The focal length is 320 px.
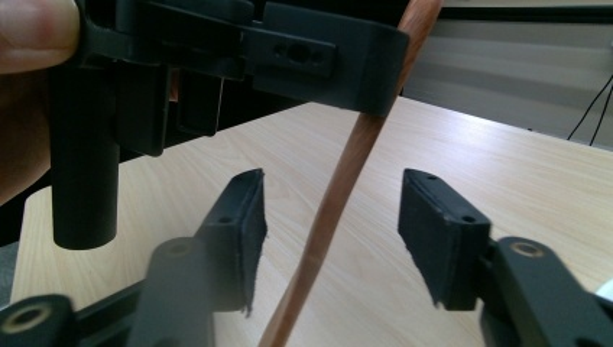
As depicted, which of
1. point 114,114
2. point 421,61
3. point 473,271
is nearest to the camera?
point 473,271

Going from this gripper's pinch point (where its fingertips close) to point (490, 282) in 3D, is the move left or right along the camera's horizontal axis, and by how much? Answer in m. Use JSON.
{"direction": "right", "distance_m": 0.031}

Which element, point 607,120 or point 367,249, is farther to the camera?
point 607,120

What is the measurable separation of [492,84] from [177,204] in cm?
145.9

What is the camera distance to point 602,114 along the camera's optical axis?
1119 mm

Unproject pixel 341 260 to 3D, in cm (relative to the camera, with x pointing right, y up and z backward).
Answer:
(3.0, -7.4, -26.4)

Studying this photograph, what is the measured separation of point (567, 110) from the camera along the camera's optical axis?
119.3 centimetres

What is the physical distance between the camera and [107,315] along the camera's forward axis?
0.196 feet

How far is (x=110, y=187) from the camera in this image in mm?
141

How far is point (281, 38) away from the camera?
3.22 inches

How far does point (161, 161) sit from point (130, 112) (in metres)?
0.372

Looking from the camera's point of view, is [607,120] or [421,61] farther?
[421,61]

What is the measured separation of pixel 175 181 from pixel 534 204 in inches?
15.72

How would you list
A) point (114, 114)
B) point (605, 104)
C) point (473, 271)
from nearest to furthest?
point (473, 271) → point (114, 114) → point (605, 104)

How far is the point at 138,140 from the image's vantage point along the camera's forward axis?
111 millimetres

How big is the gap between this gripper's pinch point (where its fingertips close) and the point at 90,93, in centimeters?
9.6

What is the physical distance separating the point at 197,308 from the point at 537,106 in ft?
5.163

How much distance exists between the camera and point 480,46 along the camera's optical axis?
1.344 m

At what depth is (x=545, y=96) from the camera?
48.43 inches

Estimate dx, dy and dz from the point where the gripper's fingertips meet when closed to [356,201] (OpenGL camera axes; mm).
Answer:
(45, -24, -220)

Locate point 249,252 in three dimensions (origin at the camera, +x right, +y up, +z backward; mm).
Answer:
(-14, -19, -76)

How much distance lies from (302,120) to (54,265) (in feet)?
1.237

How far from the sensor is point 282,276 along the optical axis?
25.3 centimetres

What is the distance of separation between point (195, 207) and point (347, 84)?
0.301 m

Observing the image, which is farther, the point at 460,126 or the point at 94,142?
the point at 460,126

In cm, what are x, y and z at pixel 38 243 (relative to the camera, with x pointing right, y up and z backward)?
(-27.5, -7.3, -32.1)

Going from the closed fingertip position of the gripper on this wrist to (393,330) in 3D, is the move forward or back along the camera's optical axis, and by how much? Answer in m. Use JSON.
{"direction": "forward", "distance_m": 0.096}
